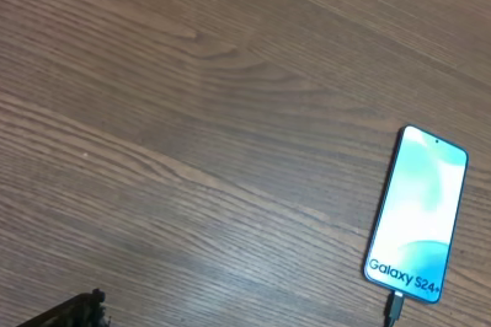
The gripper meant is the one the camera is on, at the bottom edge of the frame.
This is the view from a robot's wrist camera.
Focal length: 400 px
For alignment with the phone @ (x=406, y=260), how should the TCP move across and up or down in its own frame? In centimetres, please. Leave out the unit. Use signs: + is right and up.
(+9.4, -14.9)

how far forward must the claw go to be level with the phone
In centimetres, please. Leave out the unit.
21.3

